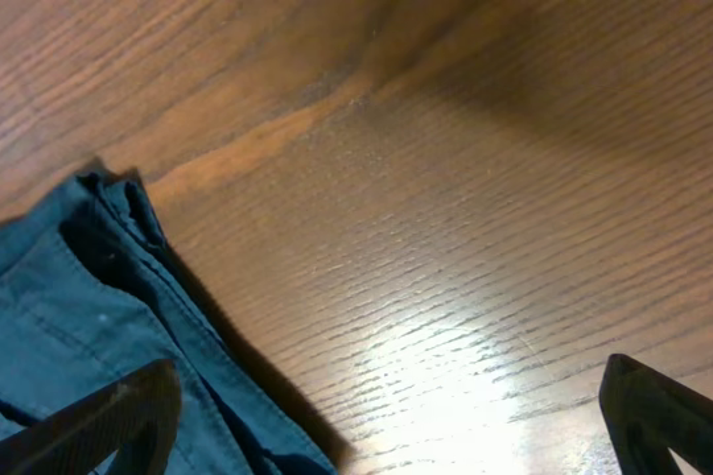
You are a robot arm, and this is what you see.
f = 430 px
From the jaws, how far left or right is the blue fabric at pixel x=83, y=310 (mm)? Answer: 174 to the left
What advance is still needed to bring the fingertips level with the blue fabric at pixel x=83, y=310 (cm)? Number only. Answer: 12.9
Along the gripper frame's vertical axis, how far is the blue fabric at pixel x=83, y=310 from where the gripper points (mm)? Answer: 68 down
